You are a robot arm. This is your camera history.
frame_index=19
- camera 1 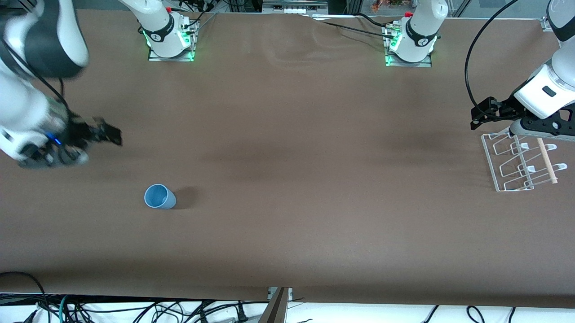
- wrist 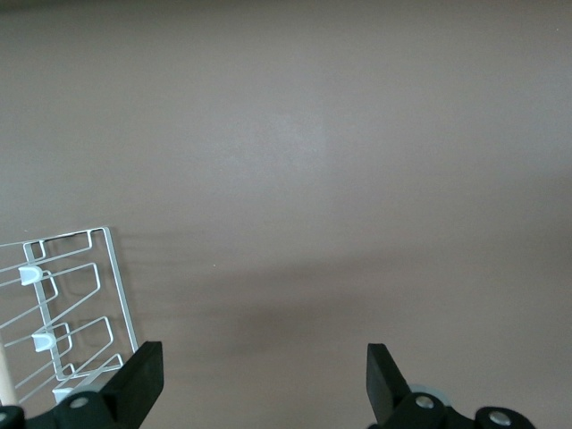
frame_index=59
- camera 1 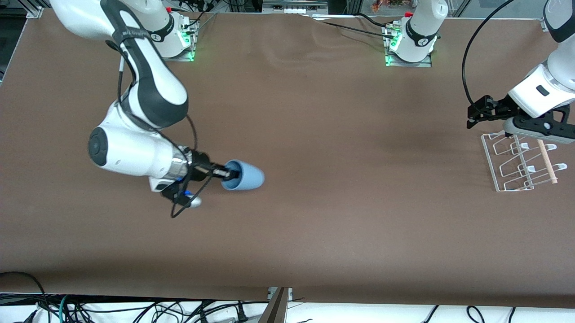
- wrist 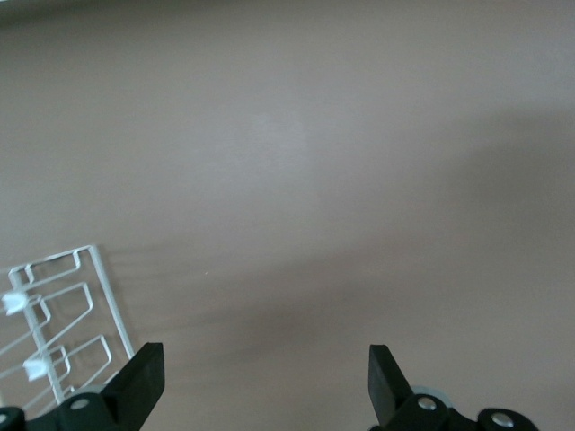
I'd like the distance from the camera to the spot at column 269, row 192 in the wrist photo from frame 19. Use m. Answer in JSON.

{"result_m": 0.534}

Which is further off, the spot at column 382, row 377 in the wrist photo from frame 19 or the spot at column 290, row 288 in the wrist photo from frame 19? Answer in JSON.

{"result": "spot at column 290, row 288 in the wrist photo from frame 19"}

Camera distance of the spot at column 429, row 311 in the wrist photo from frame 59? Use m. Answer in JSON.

{"result_m": 0.549}

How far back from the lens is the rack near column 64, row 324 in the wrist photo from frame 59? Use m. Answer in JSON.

{"result_m": 0.543}

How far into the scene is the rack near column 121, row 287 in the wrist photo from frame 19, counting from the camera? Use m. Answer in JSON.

{"result_m": 0.546}

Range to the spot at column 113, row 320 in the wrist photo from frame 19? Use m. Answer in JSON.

{"result_m": 0.553}

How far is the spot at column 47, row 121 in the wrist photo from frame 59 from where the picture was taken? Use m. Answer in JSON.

{"result_m": 0.516}

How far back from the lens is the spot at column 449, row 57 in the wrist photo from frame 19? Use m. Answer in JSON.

{"result_m": 0.516}

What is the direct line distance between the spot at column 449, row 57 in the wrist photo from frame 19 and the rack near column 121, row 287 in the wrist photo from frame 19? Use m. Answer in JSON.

{"result_m": 0.617}

